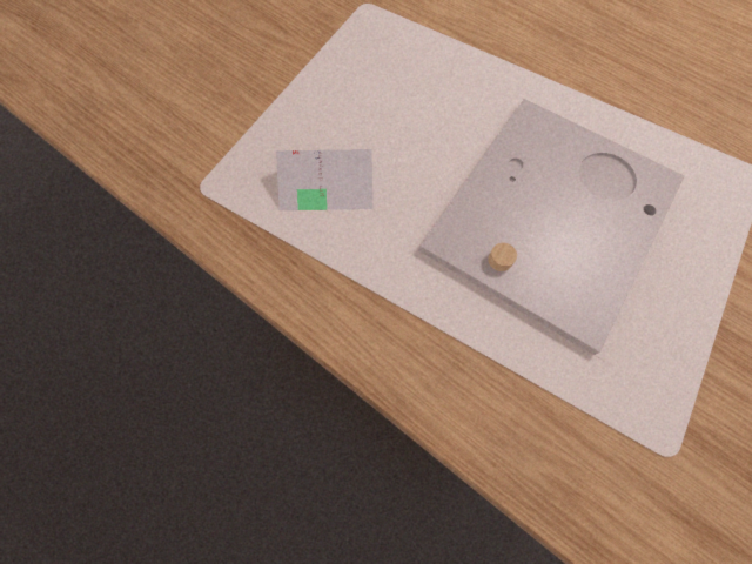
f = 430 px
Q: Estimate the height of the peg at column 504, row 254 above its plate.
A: 1.2 centimetres
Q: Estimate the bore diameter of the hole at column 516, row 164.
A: 1.4 centimetres
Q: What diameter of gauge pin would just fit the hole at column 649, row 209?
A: 1.2 centimetres
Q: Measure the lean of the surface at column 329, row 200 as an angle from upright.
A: 59 deg
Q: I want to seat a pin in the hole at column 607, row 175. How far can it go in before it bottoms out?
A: 0.4 centimetres
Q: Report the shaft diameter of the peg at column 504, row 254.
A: 2.2 centimetres
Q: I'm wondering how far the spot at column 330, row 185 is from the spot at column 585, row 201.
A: 23.7 centimetres
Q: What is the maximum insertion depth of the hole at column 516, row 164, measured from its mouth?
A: 0.3 centimetres
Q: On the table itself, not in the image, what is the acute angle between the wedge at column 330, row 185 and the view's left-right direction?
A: 1 deg
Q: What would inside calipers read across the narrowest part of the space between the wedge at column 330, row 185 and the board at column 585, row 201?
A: 5.8 centimetres
